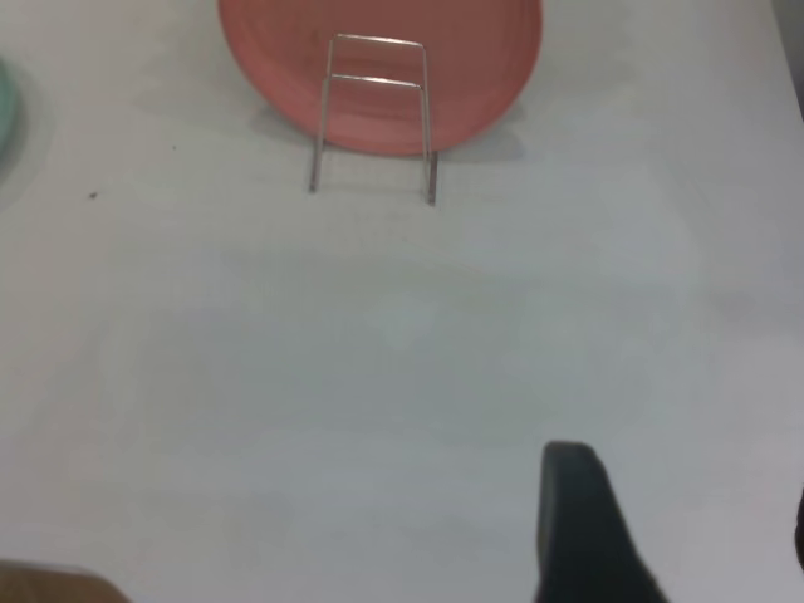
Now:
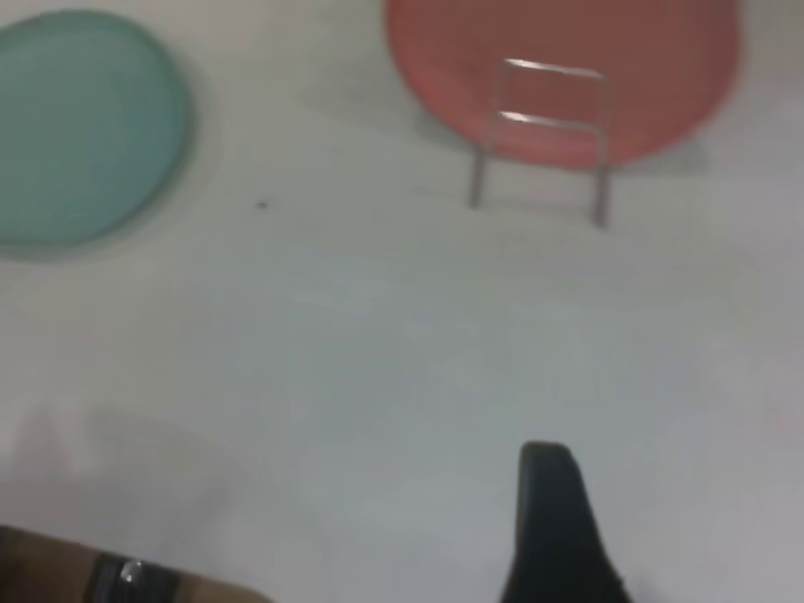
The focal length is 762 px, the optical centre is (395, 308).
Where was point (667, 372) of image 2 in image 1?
[502, 327]
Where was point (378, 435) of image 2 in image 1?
[221, 406]
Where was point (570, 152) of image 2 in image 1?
[400, 140]
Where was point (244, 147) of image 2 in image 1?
[74, 144]
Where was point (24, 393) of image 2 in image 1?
out of view
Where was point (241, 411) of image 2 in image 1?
[67, 394]
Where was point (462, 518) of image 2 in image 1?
[312, 478]
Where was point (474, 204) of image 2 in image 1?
[311, 190]
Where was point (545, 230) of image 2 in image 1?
[382, 210]
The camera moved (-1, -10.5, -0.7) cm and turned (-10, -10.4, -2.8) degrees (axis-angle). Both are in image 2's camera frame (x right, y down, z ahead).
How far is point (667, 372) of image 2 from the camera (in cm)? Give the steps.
In image 1: (502, 327)
Lens distortion: small
Corrected for the turn = (502, 327) rotated by (10, 10.4, 2.8) degrees = (653, 200)
Disparity in y = 200 - 372 = -172 px
Pixels from centre = 200 - 308 = -108 px
Depth = (focal length * move down - pixels from centre * move ahead) / disparity = (762 * (-10.5) - (-108) * (-0.7)) / (-172) = (-8001 - 75.6) / (-172) = -8076.6 / (-172) = 47.0 cm
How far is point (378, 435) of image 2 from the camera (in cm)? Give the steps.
In image 1: (221, 406)
Lens distortion: small
Corrected for the turn = (221, 406) rotated by (10, 10.4, 2.8) degrees = (362, 266)
Disparity in y = 266 - 435 = -169 px
Pixels from centre = 266 - 308 = -42 px
Depth = (focal length * move down - pixels from centre * move ahead) / disparity = (762 * (-10.5) - (-42) * (-0.7)) / (-169) = (-8001 - 29.4) / (-169) = -8030.4 / (-169) = 47.5 cm
